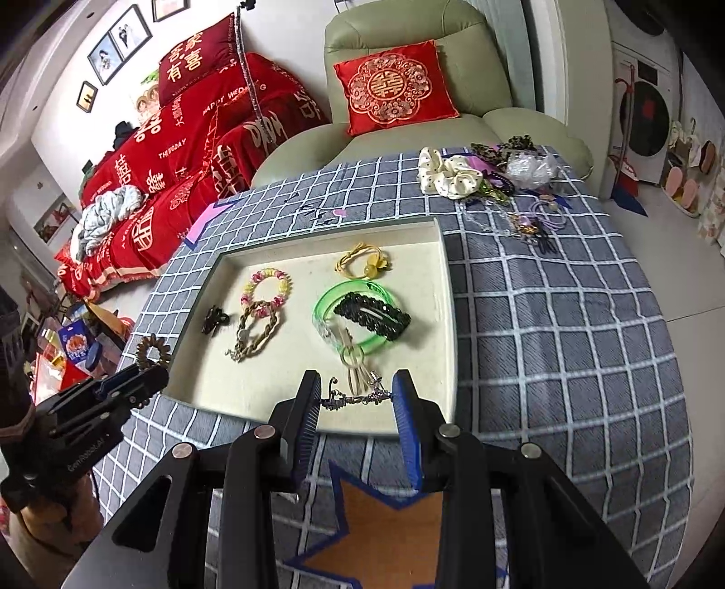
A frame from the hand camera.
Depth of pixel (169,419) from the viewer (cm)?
25.5

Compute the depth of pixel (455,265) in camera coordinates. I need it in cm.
26.7

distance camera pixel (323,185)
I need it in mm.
436

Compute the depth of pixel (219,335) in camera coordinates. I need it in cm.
30.3

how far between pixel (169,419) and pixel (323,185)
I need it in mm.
417

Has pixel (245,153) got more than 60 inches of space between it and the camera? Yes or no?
no

